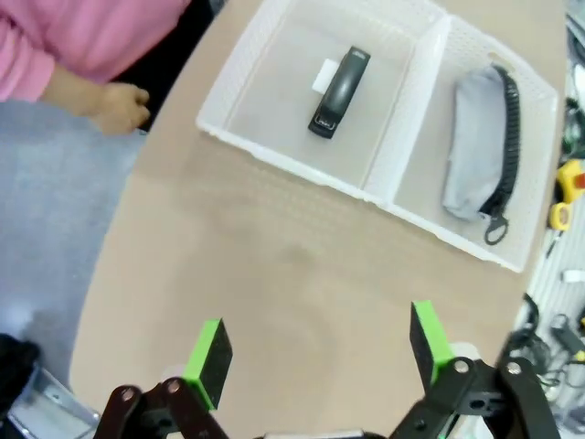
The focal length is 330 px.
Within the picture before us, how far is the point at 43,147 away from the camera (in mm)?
1222

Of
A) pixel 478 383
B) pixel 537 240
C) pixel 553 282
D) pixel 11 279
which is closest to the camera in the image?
pixel 478 383

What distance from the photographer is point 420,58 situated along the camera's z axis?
1.246 feet

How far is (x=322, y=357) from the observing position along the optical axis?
15.88 inches

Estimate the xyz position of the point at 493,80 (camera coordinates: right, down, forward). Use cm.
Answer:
(27.1, -19.5, 36.3)

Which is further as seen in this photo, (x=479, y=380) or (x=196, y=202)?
(x=196, y=202)

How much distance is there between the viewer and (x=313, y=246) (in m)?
0.403

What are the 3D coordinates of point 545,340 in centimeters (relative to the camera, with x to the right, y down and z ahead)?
(59.8, 27.5, 58.9)

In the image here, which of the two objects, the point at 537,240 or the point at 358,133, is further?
the point at 537,240

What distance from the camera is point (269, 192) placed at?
398mm

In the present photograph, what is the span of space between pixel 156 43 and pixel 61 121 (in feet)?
3.753

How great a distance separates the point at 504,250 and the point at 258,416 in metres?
0.404

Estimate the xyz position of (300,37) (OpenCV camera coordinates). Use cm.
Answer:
(0.9, -25.1, 39.8)

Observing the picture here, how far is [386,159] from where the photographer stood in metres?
0.373

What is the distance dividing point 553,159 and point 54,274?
174.5cm

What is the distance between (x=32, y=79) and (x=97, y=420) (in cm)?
156.8

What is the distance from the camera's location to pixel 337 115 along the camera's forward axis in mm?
359

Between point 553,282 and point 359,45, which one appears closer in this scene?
point 359,45

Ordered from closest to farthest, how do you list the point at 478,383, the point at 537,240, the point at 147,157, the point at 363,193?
the point at 478,383
the point at 363,193
the point at 147,157
the point at 537,240

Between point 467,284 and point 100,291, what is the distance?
503 millimetres

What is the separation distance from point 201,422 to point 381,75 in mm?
444

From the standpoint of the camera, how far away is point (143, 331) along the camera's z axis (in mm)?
382

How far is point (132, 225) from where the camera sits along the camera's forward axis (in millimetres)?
382
